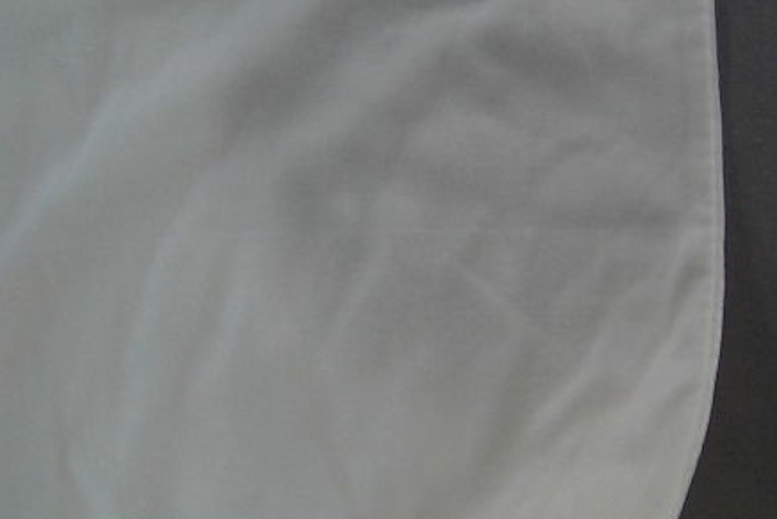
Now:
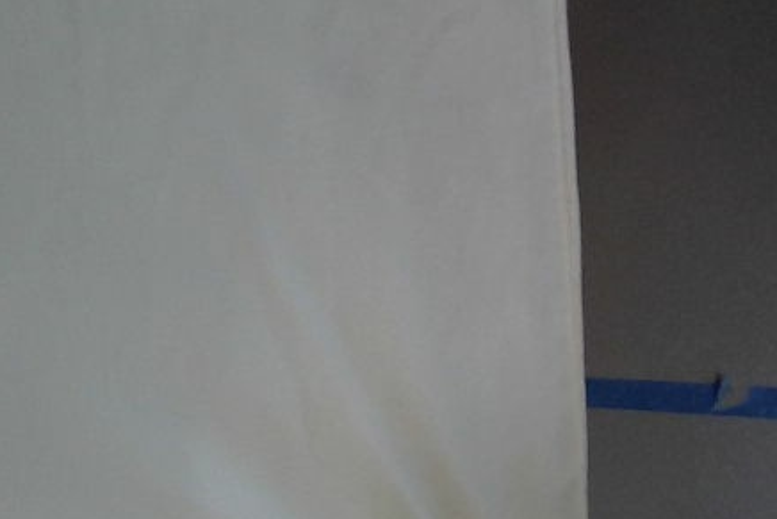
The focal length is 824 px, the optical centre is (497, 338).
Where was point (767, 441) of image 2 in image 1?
out of view
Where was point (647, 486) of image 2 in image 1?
out of view
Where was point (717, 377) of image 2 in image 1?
out of view
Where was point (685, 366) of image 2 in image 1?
out of view
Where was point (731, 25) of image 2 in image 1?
out of view
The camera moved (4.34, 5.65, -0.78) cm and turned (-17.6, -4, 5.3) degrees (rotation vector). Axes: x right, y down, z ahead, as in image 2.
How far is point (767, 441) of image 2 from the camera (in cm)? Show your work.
Match in image 1: out of view, so can't triangulate
Estimated depth ≈ 23.5 cm
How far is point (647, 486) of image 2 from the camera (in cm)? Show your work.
Match in image 1: out of view, so can't triangulate
Estimated depth ≈ 25.1 cm
